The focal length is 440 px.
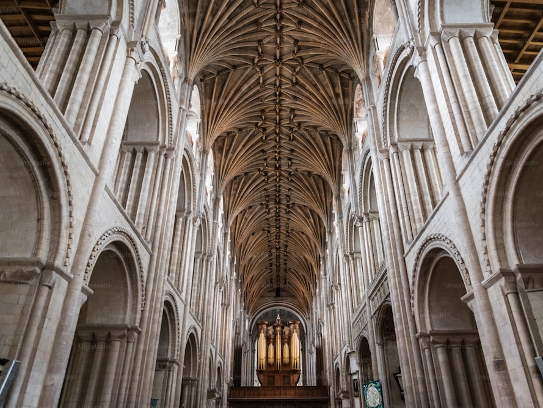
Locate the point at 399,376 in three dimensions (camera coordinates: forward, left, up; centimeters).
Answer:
(1390, -409, -552)

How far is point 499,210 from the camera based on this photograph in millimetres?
7453

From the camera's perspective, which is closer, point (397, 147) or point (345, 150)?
point (397, 147)

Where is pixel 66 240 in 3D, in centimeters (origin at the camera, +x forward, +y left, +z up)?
(776, 362, -64)

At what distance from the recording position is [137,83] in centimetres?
1307

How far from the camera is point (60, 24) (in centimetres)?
1002

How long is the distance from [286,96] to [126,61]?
43.4 ft

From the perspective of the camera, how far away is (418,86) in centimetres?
1347

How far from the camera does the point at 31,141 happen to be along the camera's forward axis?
716 centimetres

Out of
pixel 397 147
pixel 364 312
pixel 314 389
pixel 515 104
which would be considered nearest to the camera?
pixel 515 104

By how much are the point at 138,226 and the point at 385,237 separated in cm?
742

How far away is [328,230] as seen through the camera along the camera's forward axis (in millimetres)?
29129

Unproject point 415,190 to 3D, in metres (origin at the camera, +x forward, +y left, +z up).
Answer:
(12.71, -4.21, 0.39)

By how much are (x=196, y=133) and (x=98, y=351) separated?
11973 mm

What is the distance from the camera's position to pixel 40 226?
24.5ft

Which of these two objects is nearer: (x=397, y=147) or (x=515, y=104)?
(x=515, y=104)

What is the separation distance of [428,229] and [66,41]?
31.1 ft

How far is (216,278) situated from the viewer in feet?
82.8

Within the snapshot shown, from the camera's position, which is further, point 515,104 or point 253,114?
point 253,114

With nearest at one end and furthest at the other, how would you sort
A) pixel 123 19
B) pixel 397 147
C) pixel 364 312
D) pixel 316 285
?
1. pixel 123 19
2. pixel 397 147
3. pixel 364 312
4. pixel 316 285

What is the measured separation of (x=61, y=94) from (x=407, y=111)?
398 inches

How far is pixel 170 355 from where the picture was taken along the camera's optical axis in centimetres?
1473

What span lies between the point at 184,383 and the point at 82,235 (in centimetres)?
1251
